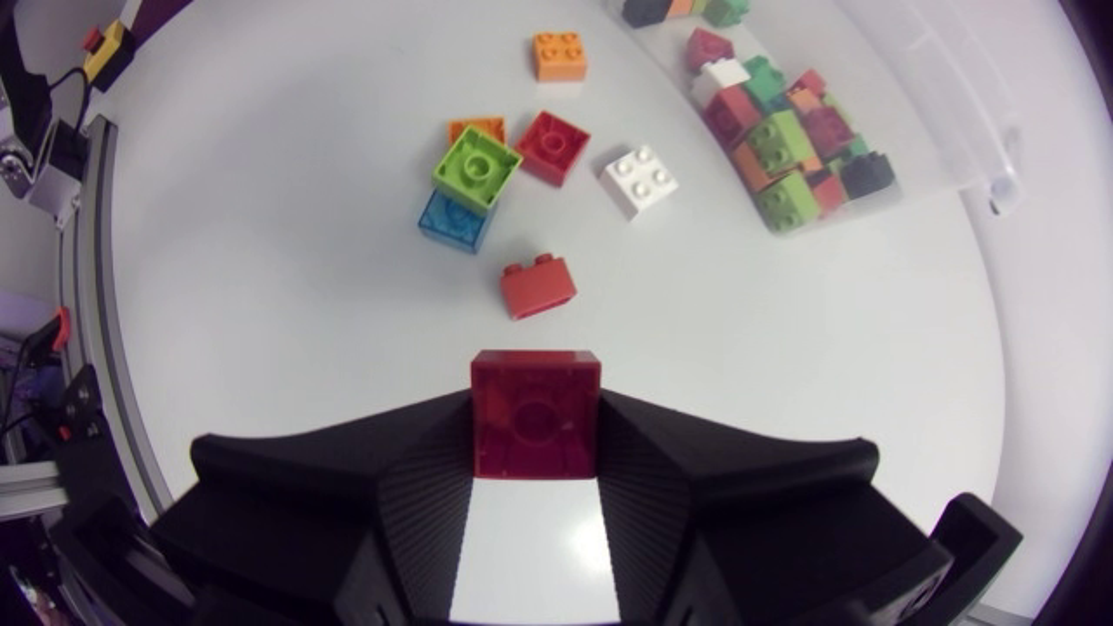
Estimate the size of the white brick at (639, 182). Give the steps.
True size ≈ 3.2 cm
Edge pixels: (622, 156), (654, 204)
Size in pixels = √((654 − 622)² + (204 − 156)²) = 58 px
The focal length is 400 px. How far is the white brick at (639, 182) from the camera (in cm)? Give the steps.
Distance from the camera = focal length × true size ÷ size in pixels = 400 × 3.2 ÷ 58 = 22.1 cm
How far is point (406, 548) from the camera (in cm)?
4.7
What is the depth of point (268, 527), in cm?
3.3
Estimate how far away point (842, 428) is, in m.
0.21
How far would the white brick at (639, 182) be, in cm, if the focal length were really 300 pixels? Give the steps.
Distance from the camera = focal length × true size ÷ size in pixels = 300 × 3.2 ÷ 58 = 16.6 cm
